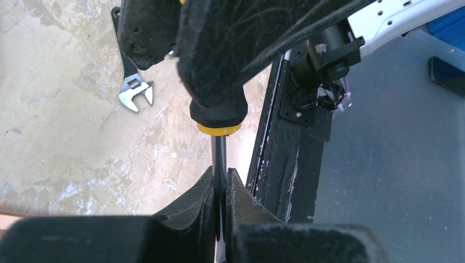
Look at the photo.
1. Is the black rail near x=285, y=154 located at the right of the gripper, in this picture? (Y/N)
Y
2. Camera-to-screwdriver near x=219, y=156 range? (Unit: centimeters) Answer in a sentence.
The screwdriver near x=219, y=156 appears at a camera distance of 10.5 cm.
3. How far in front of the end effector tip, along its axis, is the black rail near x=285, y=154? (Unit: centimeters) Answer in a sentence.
The axial distance from the jaws to the black rail near x=285, y=154 is 17.2 cm.
